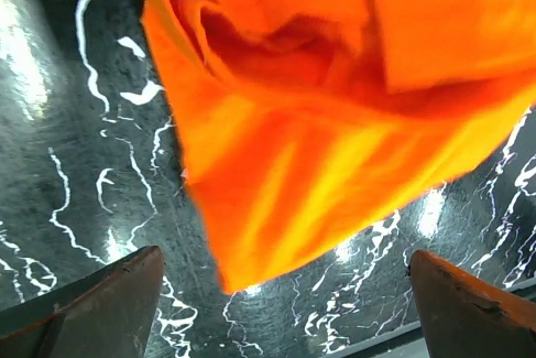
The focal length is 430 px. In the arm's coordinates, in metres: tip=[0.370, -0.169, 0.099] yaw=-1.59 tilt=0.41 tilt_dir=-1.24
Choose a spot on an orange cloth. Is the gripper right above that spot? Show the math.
Orange cloth: at (343, 68)
Going straight down, the gripper lands at: (233, 148)
Offset right in the picture ≈ 0.035 m
Offset up in the picture ≈ 0.047 m
Picture right, in the arm's axes = (cos(yaw), sin(yaw)) = (cos(-1.59), sin(-1.59)) = (-0.019, -1.000)
Picture up, in the arm's axes = (-sin(yaw), cos(yaw)) = (1.000, -0.019)
Move = offset right · picture right + offset up · picture up = 0.035 · (-0.019, -1.000) + 0.047 · (1.000, -0.019) = (0.046, -0.036) m
New position = tip + move = (0.370, -0.169) + (0.046, -0.036) = (0.416, -0.205) m
Distance to move = √(0.046² + (-0.036)²) = 0.058 m
Lined up (within 0.02 m)? 0.058 ≥ 0.02, so no
